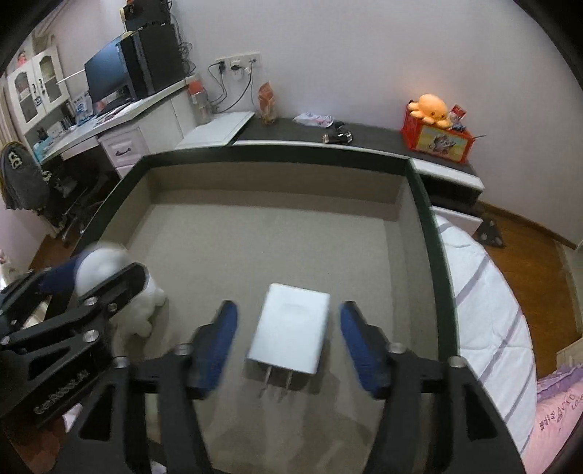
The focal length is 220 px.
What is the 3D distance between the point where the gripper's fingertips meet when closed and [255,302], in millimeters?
39

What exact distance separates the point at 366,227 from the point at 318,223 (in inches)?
1.73

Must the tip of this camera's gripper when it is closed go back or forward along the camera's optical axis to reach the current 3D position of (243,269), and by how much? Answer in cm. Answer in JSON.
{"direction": "forward", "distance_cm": 4.7}

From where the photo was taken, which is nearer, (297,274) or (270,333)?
(270,333)

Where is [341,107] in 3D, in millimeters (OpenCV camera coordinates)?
(279, -730, 964)

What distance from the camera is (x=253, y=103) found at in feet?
3.379

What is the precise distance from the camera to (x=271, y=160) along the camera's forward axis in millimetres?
195

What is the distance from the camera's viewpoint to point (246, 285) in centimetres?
16.8

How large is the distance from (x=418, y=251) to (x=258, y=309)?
0.122 metres

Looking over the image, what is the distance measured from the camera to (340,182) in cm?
19.8

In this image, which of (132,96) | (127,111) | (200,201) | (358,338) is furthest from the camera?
(132,96)

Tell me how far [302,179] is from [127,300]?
0.175 metres

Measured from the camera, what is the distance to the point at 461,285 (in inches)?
5.90

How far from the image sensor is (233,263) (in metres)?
0.180

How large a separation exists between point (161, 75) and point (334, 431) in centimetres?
127.3

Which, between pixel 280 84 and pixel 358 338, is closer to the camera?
pixel 358 338

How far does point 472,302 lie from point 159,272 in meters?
0.276

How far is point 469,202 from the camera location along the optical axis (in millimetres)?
790

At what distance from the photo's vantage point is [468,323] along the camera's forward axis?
5.13 inches

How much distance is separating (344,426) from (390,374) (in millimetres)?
75

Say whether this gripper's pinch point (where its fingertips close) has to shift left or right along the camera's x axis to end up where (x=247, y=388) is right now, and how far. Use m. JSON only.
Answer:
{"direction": "left", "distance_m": 0.026}

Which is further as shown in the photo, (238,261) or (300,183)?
(300,183)

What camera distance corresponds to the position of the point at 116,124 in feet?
2.054

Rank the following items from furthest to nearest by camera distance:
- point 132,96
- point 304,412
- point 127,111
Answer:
point 132,96 > point 127,111 > point 304,412

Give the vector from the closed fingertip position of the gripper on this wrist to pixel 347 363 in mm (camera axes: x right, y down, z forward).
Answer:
(38, 37, 1)

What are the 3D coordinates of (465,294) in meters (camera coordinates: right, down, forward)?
(0.152, 0.038, 0.144)

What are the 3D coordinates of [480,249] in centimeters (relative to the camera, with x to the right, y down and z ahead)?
(20.6, -0.1, 17.3)
